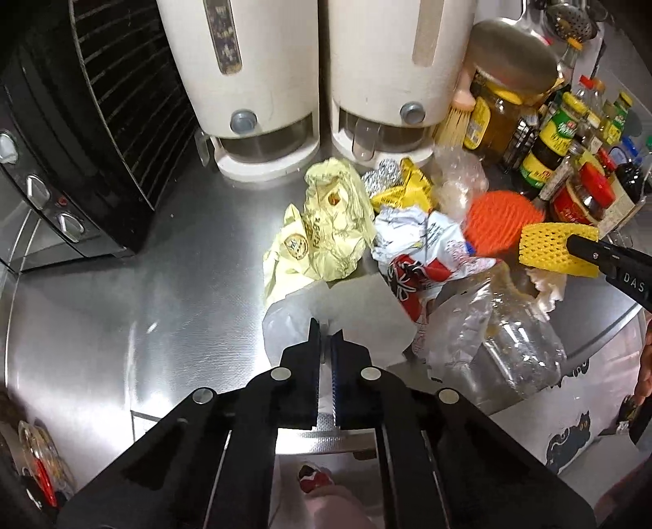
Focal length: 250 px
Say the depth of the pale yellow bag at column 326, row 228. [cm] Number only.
21.8
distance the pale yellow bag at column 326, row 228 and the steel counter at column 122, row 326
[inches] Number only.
10.0
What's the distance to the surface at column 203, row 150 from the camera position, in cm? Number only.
27.3
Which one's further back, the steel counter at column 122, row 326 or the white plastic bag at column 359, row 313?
steel counter
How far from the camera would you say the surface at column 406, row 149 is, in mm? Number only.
295
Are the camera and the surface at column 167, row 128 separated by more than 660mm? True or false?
false
